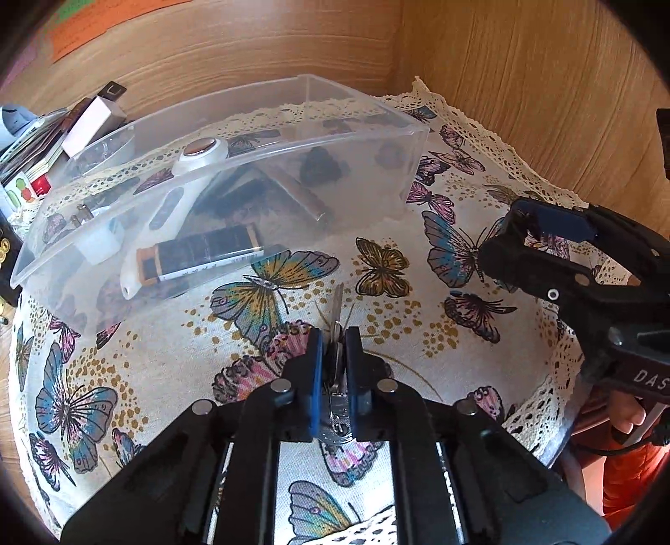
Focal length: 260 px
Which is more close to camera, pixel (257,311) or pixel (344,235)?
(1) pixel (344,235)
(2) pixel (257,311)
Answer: (2)
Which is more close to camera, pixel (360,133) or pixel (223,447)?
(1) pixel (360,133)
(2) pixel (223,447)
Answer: (2)
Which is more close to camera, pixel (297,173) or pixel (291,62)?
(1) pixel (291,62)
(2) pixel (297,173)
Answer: (2)
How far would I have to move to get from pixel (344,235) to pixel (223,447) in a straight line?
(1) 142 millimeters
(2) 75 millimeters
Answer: (1)
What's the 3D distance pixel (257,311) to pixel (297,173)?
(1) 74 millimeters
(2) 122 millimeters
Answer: (1)
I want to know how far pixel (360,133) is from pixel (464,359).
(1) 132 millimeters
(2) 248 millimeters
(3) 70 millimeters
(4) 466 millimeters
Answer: (1)
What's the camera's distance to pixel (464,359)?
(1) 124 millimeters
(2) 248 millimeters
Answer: (1)
